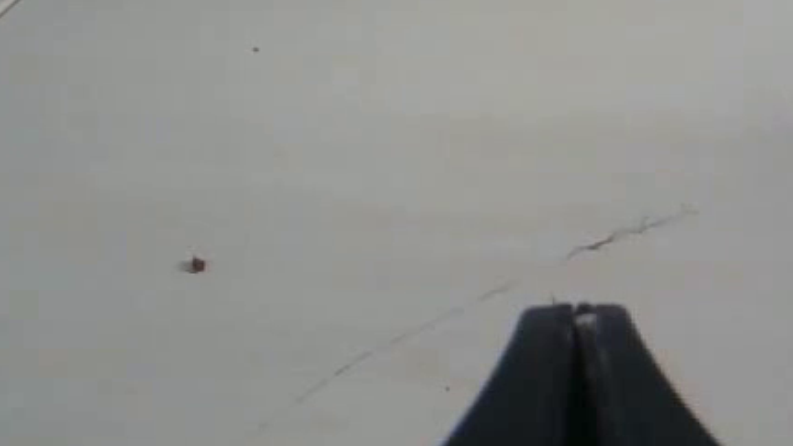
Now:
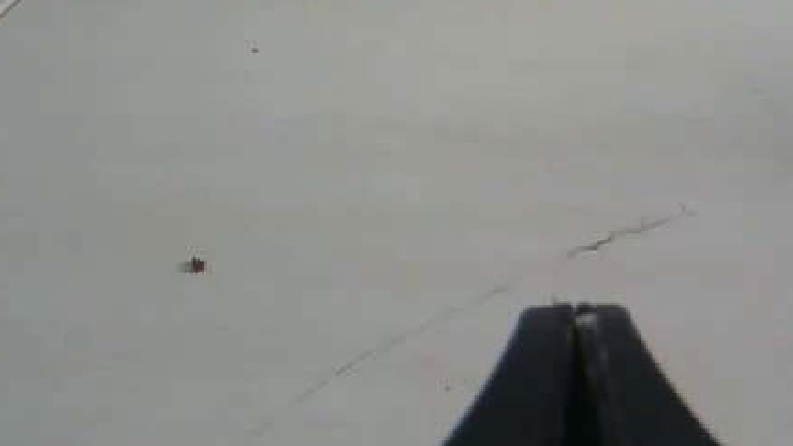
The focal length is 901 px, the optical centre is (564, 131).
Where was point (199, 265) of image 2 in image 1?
[199, 265]
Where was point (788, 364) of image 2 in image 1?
[788, 364]
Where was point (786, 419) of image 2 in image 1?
[786, 420]
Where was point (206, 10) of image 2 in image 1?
[205, 9]
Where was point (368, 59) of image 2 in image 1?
[367, 59]
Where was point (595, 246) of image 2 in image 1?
[595, 246]
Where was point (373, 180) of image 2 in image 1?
[372, 180]
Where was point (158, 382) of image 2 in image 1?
[157, 383]
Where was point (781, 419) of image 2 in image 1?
[781, 420]
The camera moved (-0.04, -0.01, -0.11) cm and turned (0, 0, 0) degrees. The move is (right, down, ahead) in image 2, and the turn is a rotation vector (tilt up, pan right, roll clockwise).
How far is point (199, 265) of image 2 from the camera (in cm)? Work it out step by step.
Same point in image 1: (199, 265)
Lens distortion: small
With the camera's turn undone = (199, 265) rotated by (0, 0, 0) degrees = (199, 265)
Parallax in x = 199 - 199 = 0 px, too small to triangulate
Estimated depth ≈ 37.6 cm
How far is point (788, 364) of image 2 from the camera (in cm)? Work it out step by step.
Same point in image 1: (788, 364)
Lens distortion: small
With the camera's turn undone = (788, 364) rotated by (0, 0, 0) degrees = (788, 364)
Parallax in x = 788 - 788 = 0 px, too small to triangulate
Estimated depth ≈ 33.6 cm
